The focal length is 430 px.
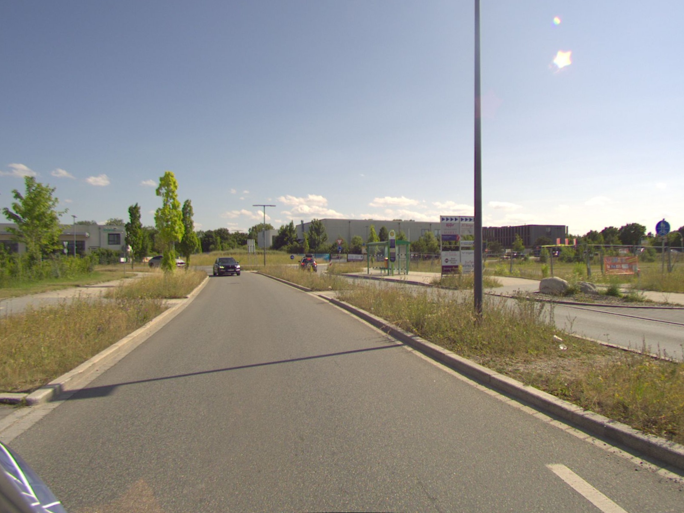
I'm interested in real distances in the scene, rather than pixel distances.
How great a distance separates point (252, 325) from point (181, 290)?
965 cm

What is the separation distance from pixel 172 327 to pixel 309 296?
7.24 m

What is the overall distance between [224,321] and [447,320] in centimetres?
585

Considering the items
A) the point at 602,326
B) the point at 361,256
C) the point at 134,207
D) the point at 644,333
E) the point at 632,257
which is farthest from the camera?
the point at 361,256

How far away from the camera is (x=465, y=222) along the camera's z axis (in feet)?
70.7

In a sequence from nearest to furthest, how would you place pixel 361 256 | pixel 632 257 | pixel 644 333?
pixel 644 333
pixel 632 257
pixel 361 256

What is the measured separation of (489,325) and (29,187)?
3074cm

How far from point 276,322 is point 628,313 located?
909 cm

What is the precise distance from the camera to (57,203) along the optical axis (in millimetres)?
34323

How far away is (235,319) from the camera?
10.9m

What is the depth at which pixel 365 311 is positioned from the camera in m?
10.3

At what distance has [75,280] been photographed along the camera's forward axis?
30099 millimetres

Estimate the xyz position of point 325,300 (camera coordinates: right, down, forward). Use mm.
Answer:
(-539, 1415, 14104)

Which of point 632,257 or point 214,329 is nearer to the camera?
point 214,329

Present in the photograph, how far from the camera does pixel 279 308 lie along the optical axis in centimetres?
1281

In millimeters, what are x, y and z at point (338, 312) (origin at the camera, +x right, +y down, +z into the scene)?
(-79, 1444, 11397)

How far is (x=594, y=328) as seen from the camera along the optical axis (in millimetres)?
8478

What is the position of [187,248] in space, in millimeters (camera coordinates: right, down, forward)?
(-12186, -600, 34007)

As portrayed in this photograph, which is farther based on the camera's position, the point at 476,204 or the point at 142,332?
the point at 142,332

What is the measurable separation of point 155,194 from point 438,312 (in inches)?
784

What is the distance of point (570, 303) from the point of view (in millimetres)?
13542

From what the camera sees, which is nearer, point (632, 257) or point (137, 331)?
point (137, 331)

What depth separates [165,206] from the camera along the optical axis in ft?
77.1
